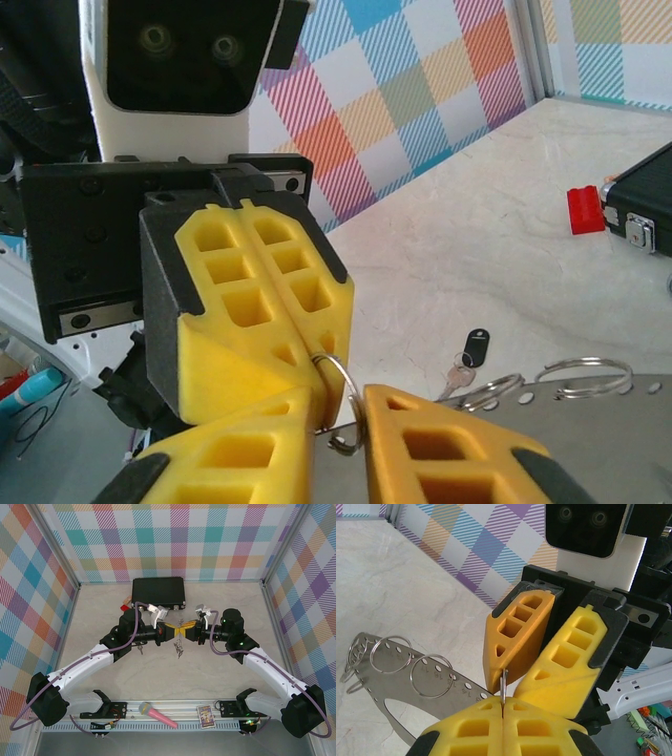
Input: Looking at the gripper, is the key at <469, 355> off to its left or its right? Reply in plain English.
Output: Aligning the TCP with the key at <469, 355> requires a shift to the right.
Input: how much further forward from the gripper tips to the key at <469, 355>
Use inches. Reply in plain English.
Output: The forward offset of the key at <469, 355> from the gripper's fingertips along the gripper's pointing direction is 10.2 inches.
